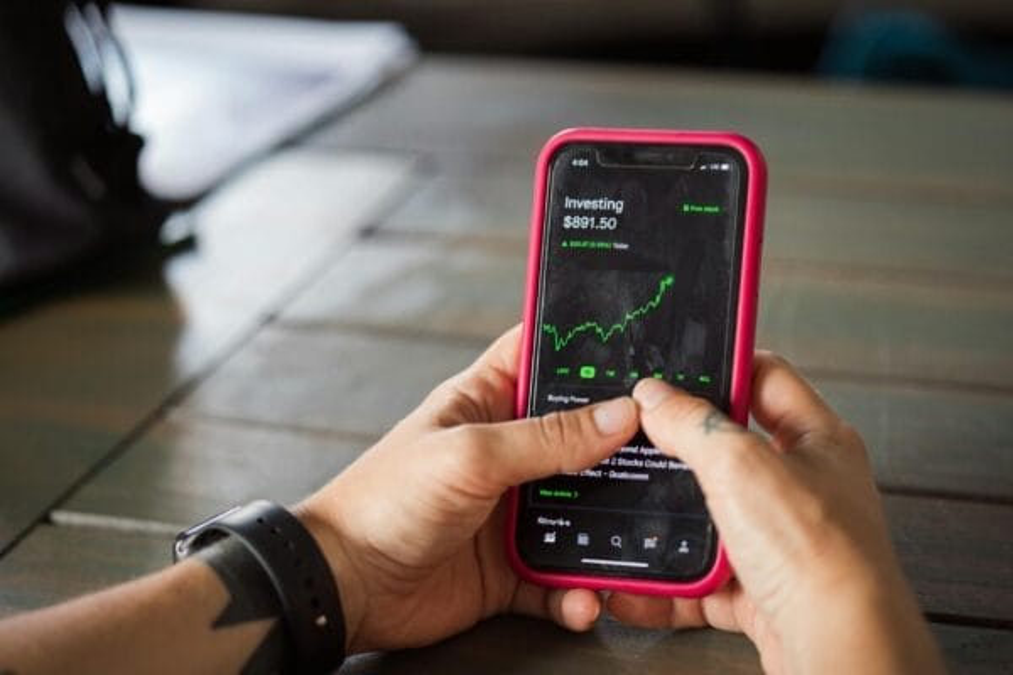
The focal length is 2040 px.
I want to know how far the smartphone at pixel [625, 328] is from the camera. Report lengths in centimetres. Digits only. 67.0
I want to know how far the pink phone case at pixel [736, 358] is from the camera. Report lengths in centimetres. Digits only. 65.8
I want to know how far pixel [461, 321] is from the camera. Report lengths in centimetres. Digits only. 87.4
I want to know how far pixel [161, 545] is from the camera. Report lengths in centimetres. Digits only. 71.1
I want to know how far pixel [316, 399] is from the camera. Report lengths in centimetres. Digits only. 81.1
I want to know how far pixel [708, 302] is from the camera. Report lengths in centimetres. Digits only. 66.6
